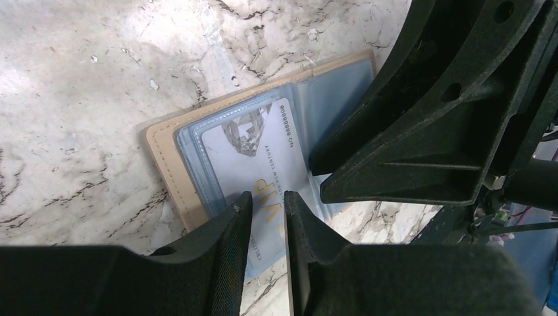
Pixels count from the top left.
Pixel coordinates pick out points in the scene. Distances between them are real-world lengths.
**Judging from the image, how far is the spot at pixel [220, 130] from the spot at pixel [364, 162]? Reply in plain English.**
About 7.4cm.

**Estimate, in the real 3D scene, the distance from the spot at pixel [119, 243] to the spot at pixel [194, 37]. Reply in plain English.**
10.2cm or so.

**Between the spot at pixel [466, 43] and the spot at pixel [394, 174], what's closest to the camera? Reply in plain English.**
Going with the spot at pixel [466, 43].

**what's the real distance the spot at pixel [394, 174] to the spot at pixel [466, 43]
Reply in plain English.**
Looks like 6.8cm.

